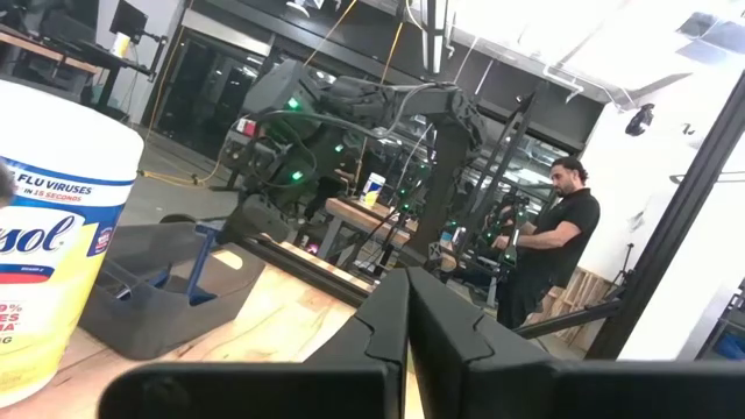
How far must the end effector move forward until its tips are level with the yellow jar seen at 52,274, in mm? Digits only. 116
Is the yellow jar seen at 52,274 to the gripper's left or to its right? left
